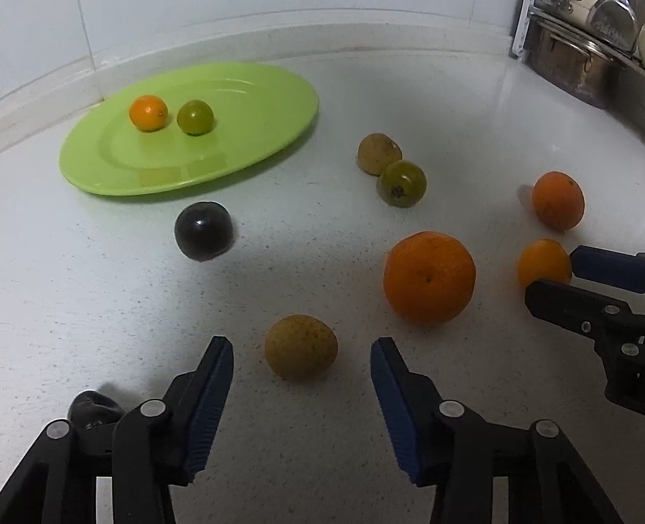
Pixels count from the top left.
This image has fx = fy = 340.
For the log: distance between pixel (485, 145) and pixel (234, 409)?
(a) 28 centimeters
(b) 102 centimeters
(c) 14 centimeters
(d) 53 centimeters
a

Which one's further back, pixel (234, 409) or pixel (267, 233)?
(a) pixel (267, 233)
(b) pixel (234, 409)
a

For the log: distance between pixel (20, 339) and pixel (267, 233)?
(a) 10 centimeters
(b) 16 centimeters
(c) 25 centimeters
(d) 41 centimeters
b

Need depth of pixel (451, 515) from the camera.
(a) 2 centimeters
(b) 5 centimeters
b

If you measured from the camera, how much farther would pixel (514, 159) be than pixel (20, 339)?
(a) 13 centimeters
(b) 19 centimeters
a

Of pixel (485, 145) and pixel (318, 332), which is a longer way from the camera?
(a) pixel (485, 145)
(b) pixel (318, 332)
a

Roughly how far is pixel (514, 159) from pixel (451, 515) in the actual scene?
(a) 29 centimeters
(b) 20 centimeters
a

